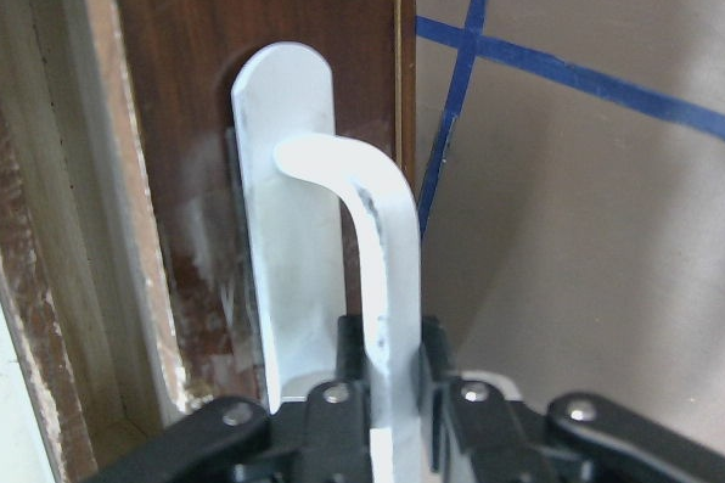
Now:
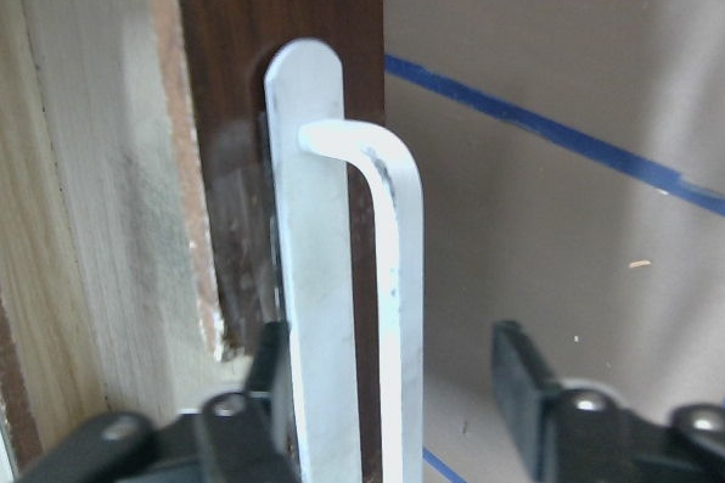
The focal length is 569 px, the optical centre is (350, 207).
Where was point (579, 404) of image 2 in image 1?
on the gripper
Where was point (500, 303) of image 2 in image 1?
[644, 339]
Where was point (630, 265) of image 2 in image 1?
out of view
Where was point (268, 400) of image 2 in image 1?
on the gripper
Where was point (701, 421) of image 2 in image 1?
on the gripper
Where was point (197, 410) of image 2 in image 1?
on the gripper
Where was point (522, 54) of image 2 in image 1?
[700, 39]
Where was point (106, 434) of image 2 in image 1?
on the gripper
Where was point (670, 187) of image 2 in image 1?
out of view
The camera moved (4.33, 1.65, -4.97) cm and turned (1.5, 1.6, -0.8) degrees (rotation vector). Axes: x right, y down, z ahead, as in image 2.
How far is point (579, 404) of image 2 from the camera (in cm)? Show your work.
In image 1: it moves with the camera, so can't triangulate
Depth ≈ 10.6 cm
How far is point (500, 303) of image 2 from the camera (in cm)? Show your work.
In image 1: (644, 339)
Lens distortion: small
Corrected for the turn = (644, 339) rotated by (-1.5, -1.6, 0.8) degrees = (624, 357)
Parallax in x = 624 - 500 = 124 px
Pixels from centre = 624 - 350 = 274 px
Depth = (focal length * move right - pixels from centre * move ahead) / parallax = (569 * 4.33 - 274 * (-4.97)) / 124 = (2463.77 - (-1361.78)) / 124 = 3825.55 / 124 = 30.9 cm
